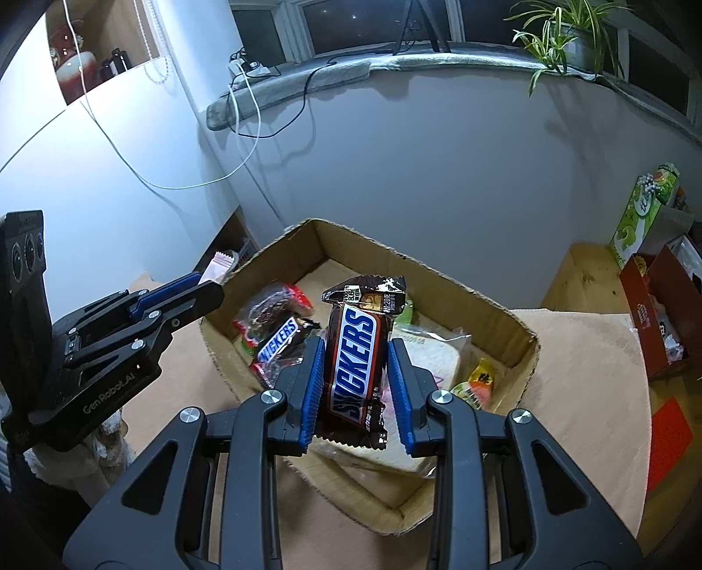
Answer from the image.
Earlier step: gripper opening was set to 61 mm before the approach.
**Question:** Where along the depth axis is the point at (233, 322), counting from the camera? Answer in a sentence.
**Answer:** The distance from the camera to the point at (233, 322) comes out to 27.1 cm.

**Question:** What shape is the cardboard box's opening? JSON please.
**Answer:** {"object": "cardboard box", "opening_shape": "roughly rectangular"}

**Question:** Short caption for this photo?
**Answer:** Gripper holding a snack over a box

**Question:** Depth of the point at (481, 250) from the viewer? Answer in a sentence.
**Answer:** Along the camera's viewing axis, the point at (481, 250) is 67.5 cm out.

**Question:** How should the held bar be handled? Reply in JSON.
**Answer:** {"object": "held bar", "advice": "grip gently by the sides to avoid crushing it"}

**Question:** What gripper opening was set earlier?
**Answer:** 61 mm

